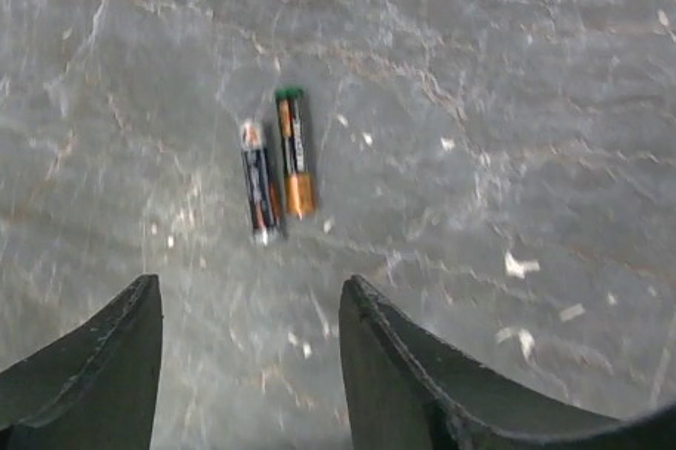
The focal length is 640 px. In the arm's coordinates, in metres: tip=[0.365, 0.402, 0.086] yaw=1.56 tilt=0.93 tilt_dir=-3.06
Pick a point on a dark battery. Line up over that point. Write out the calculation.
Dark battery: at (262, 194)
Where the gripper would land: (279, 272)
Offset right in the picture ≈ -0.005 m
Offset up in the picture ≈ 0.026 m
Picture right, in the arm's axes = (cos(yaw), sin(yaw)) = (cos(1.56), sin(1.56)) = (0.011, 1.000)
Picture up, in the arm's axes = (-sin(yaw), cos(yaw)) = (-1.000, 0.011)
Move = offset right * picture right + offset up * picture up = -0.005 * (0.011, 1.000) + 0.026 * (-1.000, 0.011) = (-0.026, -0.005) m
New position = tip + move = (0.365, 0.402) + (-0.026, -0.005) = (0.339, 0.397) m
Distance to move = sqrt((-0.026)^2 + (-0.005)^2) = 0.026 m
Lined up before moving (within 0.02 m)? 0.026 >= 0.02, so no
